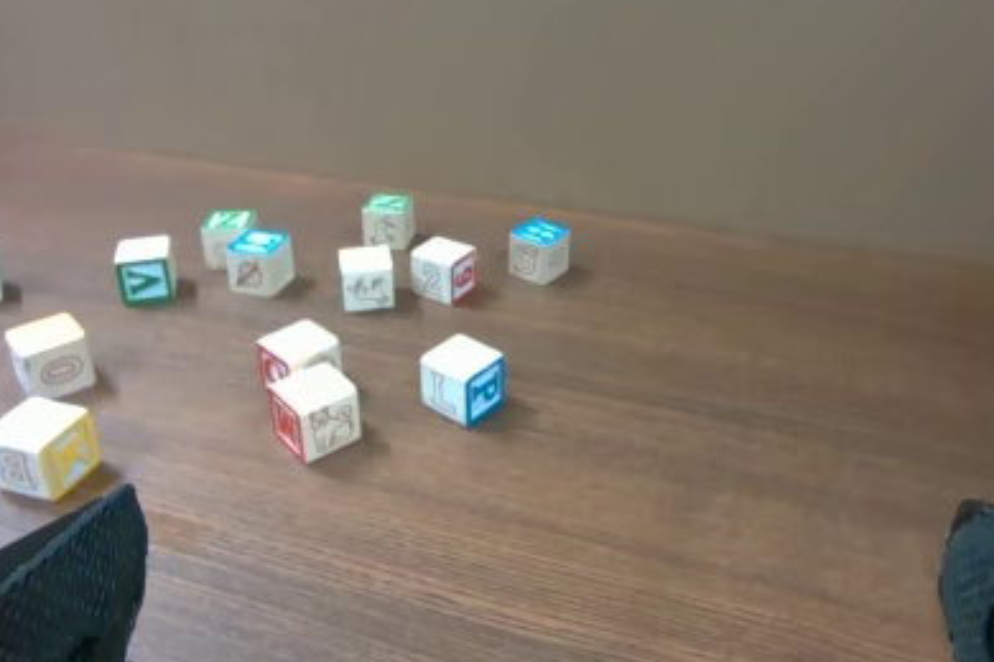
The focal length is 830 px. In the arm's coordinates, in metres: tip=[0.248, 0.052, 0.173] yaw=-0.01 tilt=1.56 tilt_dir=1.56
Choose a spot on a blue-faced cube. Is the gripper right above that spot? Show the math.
Blue-faced cube: at (465, 367)
Where the gripper would land: below the image
Error right in the image ≈ -0.034 m
Error up in the image ≈ 0.262 m
Image right, in the arm's axes = (cos(yaw), sin(yaw)) = (cos(-0.01), sin(-0.01)) = (1.000, -0.010)
Image up, in the arm's axes = (-sin(yaw), cos(yaw)) = (0.010, 1.000)
Move = error right × image right + error up × image up = -0.034 × (1.000, -0.010) + 0.262 × (0.010, 1.000) = (-0.031, 0.262) m
Target = tip + move = (0.248, 0.052) + (-0.031, 0.262) = (0.217, 0.314) m
Length of the move = √((-0.031)² + 0.262²) = 0.264 m
Lined up (within 0.02 m)? 0.264 ≥ 0.02, so no
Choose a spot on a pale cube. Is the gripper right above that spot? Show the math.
Pale cube: at (39, 441)
Where the gripper would land: below the image
Error right in the image ≈ -0.203 m
Error up in the image ≈ 0.197 m
Image right, in the arm's axes = (cos(yaw), sin(yaw)) = (cos(-0.01), sin(-0.01)) = (1.000, -0.010)
Image up, in the arm's axes = (-sin(yaw), cos(yaw)) = (0.010, 1.000)
Move = error right × image right + error up × image up = -0.203 × (1.000, -0.010) + 0.197 × (0.010, 1.000) = (-0.201, 0.199) m
Target = tip + move = (0.248, 0.052) + (-0.201, 0.199) = (0.047, 0.251) m
Length of the move = √((-0.201)² + 0.199²) = 0.283 m
Lined up (within 0.02 m)? 0.283 ≥ 0.02, so no
